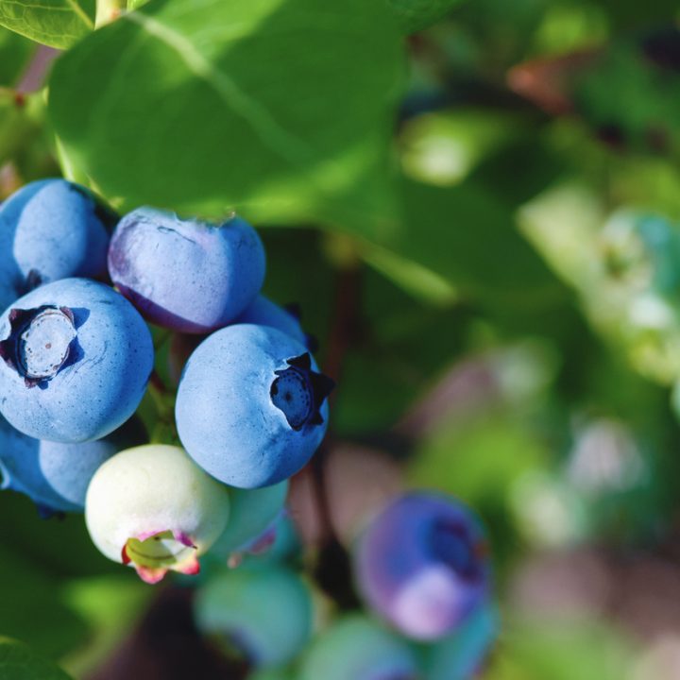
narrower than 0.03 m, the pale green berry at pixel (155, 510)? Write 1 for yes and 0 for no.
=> 1
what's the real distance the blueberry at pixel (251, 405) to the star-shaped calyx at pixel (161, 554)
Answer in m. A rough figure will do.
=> 0.02
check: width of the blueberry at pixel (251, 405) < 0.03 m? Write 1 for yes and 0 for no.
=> 1
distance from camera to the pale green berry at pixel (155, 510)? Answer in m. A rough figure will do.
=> 0.12
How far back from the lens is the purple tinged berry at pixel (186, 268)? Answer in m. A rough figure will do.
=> 0.12
